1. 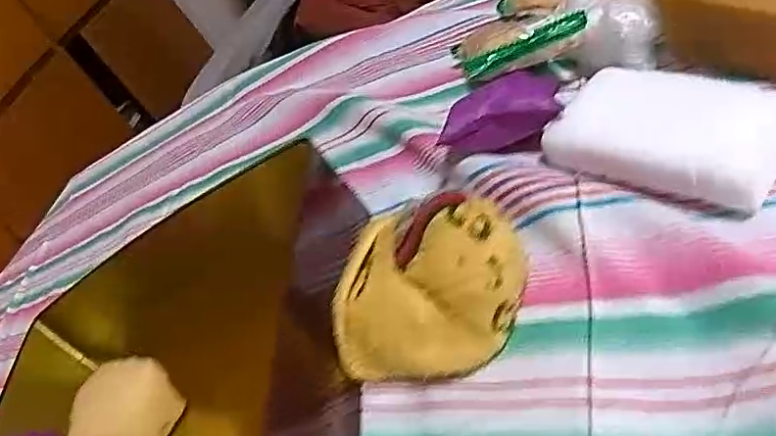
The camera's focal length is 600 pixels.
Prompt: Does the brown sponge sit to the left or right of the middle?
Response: Right.

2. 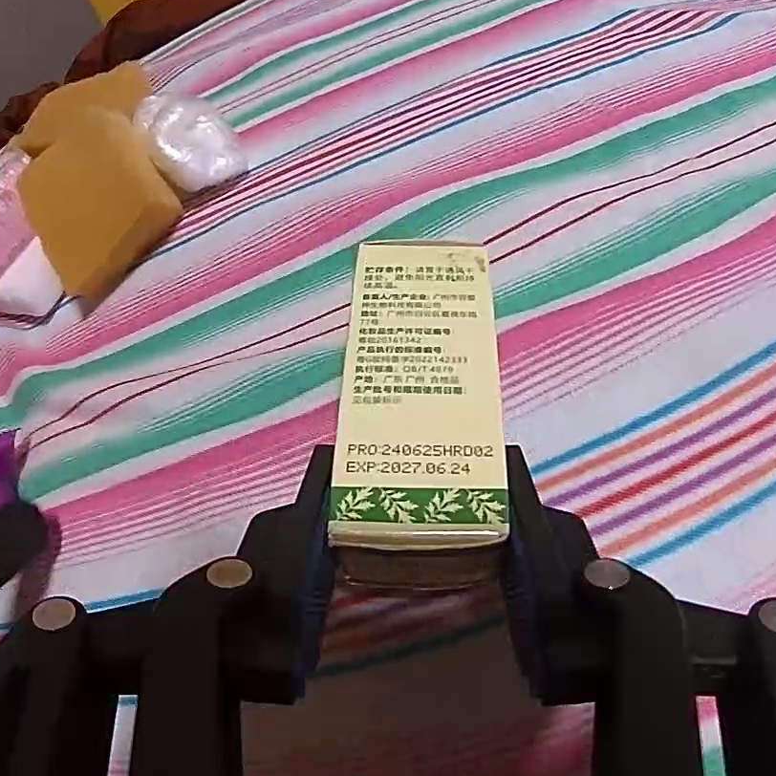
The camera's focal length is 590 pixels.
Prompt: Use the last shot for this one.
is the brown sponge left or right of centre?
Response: Left.

